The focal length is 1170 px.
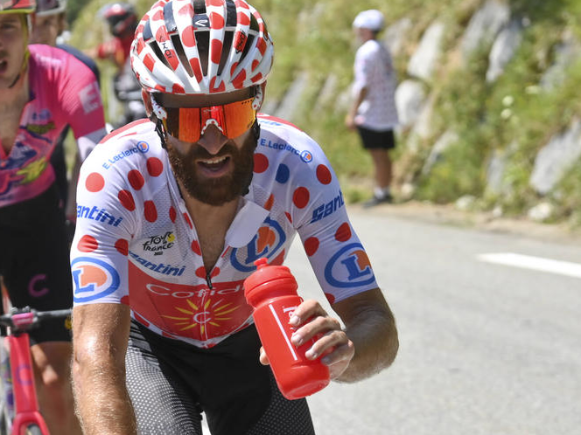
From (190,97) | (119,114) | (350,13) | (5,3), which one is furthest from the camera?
(350,13)

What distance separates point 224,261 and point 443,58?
1349 centimetres

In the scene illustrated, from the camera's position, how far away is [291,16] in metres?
21.7

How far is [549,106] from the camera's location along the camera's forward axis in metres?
13.3

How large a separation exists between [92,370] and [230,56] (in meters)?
0.77

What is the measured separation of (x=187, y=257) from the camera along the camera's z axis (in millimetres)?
2913

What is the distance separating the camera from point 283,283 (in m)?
2.23

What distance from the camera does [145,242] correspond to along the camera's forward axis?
2875 millimetres

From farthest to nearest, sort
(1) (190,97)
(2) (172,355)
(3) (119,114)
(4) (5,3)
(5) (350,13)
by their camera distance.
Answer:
(5) (350,13), (3) (119,114), (4) (5,3), (2) (172,355), (1) (190,97)

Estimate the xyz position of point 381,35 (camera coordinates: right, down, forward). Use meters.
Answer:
(1.40, -2.82, 18.16)

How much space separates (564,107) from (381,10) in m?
5.66

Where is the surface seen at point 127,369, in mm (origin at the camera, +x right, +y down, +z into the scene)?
(-427, 397, 3033)

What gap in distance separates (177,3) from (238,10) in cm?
14

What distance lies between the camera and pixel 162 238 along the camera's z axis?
2.88 metres

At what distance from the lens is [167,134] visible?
2697 millimetres

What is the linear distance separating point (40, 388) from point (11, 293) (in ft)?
1.90

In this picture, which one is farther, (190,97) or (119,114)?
(119,114)

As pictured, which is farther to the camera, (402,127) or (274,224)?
(402,127)

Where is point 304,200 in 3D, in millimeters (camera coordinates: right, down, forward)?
(36, -43, 2925)

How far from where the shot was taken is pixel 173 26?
2.65 m

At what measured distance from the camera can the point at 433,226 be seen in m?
12.4

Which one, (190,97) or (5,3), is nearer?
(190,97)

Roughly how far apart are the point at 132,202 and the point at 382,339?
682mm
